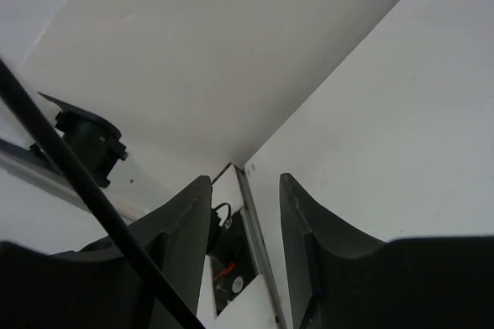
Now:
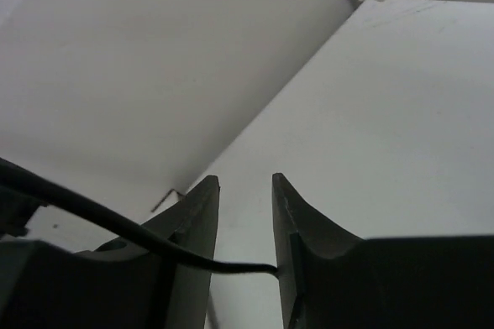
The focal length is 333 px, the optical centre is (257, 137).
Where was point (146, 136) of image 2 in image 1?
[205, 108]
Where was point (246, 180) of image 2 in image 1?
[308, 152]
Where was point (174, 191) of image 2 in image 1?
[232, 165]
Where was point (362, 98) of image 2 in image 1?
[443, 59]
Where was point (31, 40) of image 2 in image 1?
[97, 12]
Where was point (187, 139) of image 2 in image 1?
[246, 112]
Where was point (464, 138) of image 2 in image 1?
out of view
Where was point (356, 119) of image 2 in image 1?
[436, 82]
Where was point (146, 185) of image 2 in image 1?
[205, 157]
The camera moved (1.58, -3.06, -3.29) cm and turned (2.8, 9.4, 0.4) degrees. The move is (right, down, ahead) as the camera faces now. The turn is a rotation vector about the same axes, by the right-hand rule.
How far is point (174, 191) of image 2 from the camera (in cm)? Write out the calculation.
Same point in image 1: (232, 165)
Lens distortion: small
With the camera's turn undone = (232, 165) rotated by (-2.8, -9.4, -0.4) degrees = (176, 183)
Disparity in y = 183 − 191 = -8 px, too small to triangulate
Depth ≈ 93.2 cm
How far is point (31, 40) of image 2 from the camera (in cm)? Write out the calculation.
Same point in image 1: (97, 12)
Lens distortion: small
With the camera's turn undone = (97, 12) rotated by (-2.8, -9.4, -0.4) degrees = (26, 20)
Disparity in y = 20 − 40 = -20 px
Pixels from centre = 20 − 137 = -117 px
Depth = (focal length × move down − pixels from centre × move ahead) / disparity = (333 × (-3.06) − (-117) × (-3.29)) / (-20) = (-1018.98 − 384.93) / (-20) = -1403.91 / (-20) = 70.2 cm
